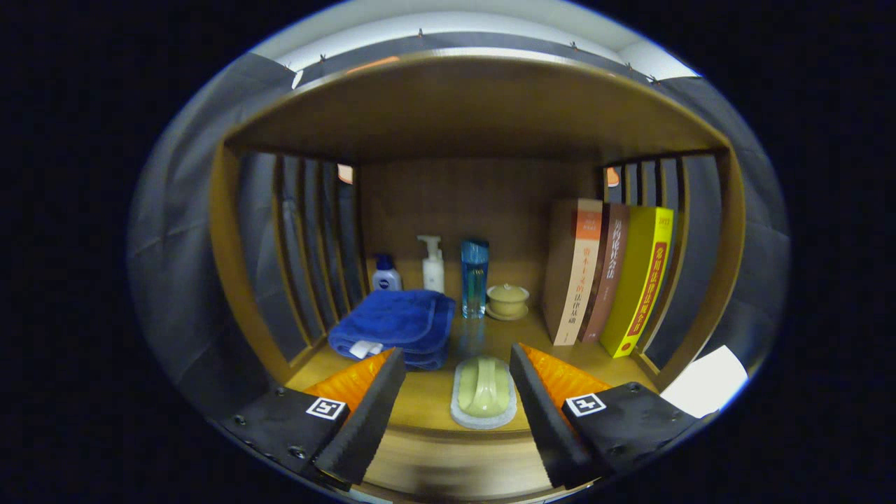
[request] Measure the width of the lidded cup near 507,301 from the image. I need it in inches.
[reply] Best guess: 3.0 in.
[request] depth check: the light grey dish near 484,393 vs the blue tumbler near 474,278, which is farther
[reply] The more distant is the blue tumbler.
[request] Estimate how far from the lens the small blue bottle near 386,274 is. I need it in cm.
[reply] Somewhere near 47.5 cm.
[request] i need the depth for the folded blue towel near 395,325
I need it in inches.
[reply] Depth: 12.6 in.
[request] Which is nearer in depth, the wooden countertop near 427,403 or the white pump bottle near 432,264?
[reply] The wooden countertop is the nearer one.
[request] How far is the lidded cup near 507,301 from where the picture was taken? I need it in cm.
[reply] Somewhere near 42.4 cm.
